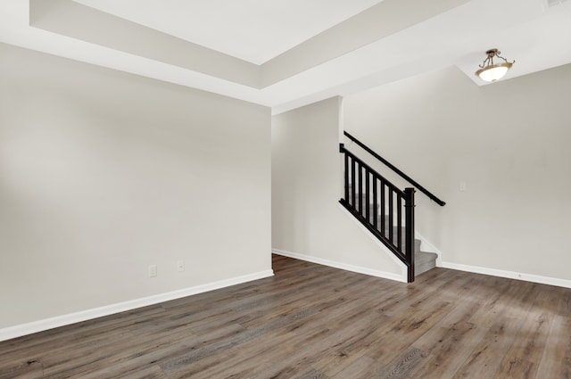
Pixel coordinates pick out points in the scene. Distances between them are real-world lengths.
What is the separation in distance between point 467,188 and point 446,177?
0.32 m

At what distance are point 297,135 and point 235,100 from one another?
5.34 ft

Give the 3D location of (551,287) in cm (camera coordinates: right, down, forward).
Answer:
(312, 115, 344)

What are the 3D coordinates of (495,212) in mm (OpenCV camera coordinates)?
(2817, 311, 3938)

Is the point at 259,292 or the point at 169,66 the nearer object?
the point at 169,66

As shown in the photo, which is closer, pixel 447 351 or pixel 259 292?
pixel 447 351

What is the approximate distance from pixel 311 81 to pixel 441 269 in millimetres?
3234

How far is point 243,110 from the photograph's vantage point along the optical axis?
12.7 ft

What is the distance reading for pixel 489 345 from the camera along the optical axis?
2170 millimetres

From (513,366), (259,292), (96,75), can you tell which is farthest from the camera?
(259,292)

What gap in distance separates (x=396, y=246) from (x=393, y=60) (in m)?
2.40

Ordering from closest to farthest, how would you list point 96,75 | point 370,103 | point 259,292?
point 96,75, point 259,292, point 370,103

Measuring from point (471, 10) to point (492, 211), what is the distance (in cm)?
293

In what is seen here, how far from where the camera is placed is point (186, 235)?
10.9 feet

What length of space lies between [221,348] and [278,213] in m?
3.41

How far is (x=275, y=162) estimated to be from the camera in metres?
5.55

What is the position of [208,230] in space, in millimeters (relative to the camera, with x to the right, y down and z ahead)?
(-920, 489, 3500)

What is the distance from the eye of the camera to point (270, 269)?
4148 millimetres

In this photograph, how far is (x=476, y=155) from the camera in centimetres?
411

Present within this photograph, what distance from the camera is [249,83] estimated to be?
3.38 meters

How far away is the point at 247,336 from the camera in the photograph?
2.34 metres

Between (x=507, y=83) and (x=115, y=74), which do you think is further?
(x=507, y=83)

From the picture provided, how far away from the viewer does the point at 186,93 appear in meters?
3.33
